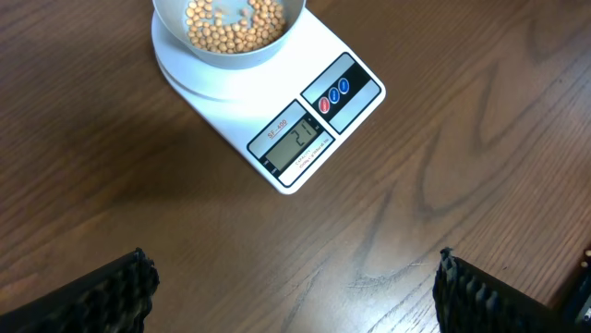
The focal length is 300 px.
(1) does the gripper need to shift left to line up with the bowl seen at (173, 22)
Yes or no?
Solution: yes
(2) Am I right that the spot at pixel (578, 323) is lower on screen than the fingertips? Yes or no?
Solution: yes
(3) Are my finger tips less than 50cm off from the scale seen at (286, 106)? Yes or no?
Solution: yes
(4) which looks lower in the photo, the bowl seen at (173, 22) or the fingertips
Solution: the fingertips
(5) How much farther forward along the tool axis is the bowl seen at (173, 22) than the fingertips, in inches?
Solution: 7.7in
